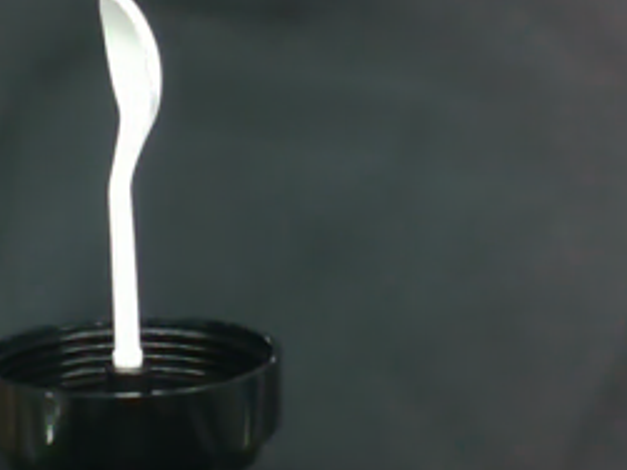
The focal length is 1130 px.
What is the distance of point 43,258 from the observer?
1.010 feet

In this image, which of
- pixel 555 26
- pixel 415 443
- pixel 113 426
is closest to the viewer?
pixel 113 426

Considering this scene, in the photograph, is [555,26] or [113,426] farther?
[555,26]

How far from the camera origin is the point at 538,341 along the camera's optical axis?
1.098 ft

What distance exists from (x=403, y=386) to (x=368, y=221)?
0.05 meters

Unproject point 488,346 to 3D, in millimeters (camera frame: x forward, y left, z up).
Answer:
(331, -49, -31)

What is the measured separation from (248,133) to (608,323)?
0.380ft

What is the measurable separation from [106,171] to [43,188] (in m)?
0.02

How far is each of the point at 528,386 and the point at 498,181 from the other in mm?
59

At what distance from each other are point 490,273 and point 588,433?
5.1 centimetres

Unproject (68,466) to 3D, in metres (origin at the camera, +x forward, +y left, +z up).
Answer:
(0.148, 0.032, -0.031)

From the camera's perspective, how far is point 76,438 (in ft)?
0.48

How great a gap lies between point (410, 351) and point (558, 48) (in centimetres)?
10.2

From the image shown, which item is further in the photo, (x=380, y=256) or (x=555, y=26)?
(x=555, y=26)

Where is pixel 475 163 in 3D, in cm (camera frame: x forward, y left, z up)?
(33.8, -4.7, 2.1)

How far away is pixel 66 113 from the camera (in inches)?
12.38

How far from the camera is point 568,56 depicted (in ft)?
1.15

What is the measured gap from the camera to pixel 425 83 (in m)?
0.34

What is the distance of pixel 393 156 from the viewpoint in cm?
33.3

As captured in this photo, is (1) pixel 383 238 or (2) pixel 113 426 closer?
(2) pixel 113 426

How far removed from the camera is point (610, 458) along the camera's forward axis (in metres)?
0.33

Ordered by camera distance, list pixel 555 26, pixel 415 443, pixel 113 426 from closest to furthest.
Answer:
pixel 113 426, pixel 415 443, pixel 555 26

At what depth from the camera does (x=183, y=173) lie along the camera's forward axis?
319 mm
